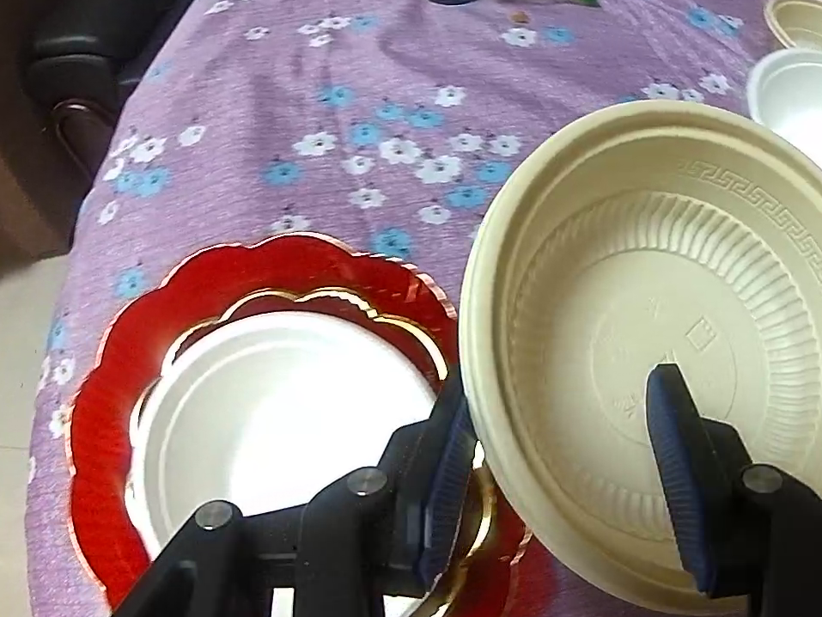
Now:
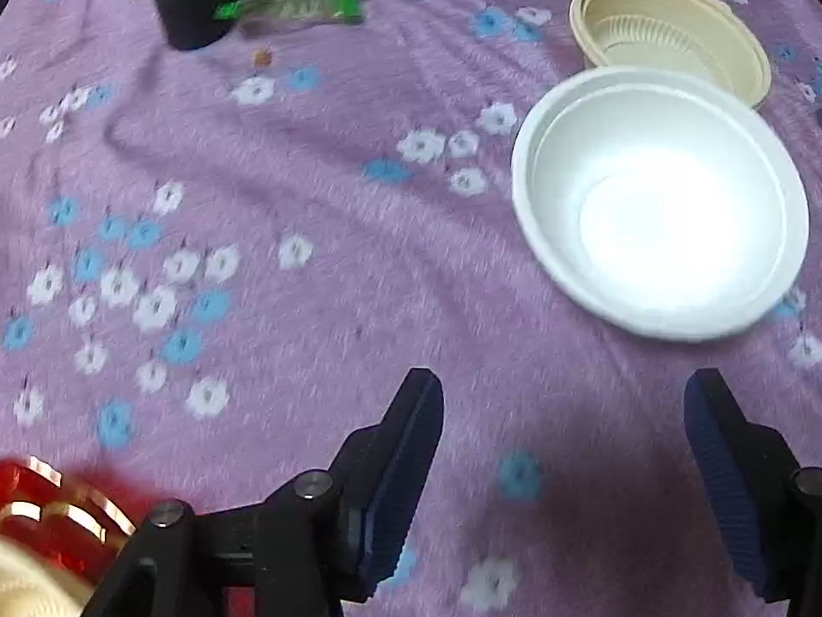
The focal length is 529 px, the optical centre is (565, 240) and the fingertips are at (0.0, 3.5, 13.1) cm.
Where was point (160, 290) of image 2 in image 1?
[444, 157]
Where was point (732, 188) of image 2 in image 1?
out of view
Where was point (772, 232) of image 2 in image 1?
out of view
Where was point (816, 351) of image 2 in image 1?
out of view
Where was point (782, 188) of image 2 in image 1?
out of view
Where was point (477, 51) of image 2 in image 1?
[696, 35]
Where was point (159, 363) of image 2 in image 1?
[442, 206]
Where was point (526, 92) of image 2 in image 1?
[736, 68]
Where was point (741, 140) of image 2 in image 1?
out of view
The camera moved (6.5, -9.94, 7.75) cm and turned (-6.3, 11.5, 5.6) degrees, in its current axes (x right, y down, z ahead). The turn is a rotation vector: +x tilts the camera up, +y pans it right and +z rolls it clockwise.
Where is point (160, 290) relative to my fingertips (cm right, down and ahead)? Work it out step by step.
In image 1: (444, 157)
Lens distortion: too large to triangulate
Depth ≈ 21.0 cm
Right of the camera ≈ -20.6 cm
Down from the camera ≈ 2.5 cm
From the fingertips = (right, down, depth) - fingertips = (-20.6, 2.5, 21.0) - (0.0, 3.5, 13.1) = (-20.6, -1.0, 7.9) cm
Would closing now pinch that exact spot? no
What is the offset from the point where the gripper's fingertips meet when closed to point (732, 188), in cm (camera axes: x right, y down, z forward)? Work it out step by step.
In image 1: out of view, so can't triangulate
Depth ≈ 28.9 cm
Right of the camera ≈ 9.5 cm
Down from the camera ≈ -2.9 cm
From the fingertips = (right, down, depth) - fingertips = (9.5, -2.9, 28.9) - (0.0, 3.5, 13.1) = (9.5, -6.4, 15.8) cm
Would closing now pinch that exact spot? no
